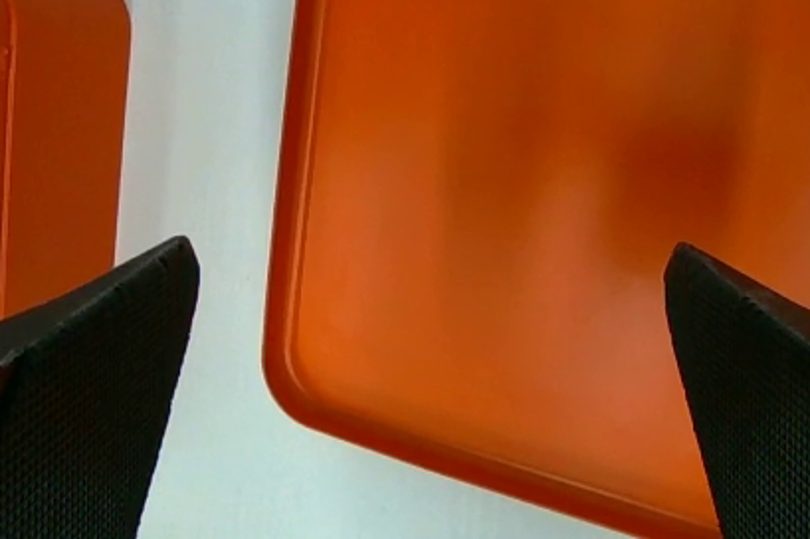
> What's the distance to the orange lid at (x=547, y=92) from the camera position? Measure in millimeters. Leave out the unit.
240
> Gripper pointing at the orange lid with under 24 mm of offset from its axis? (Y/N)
N
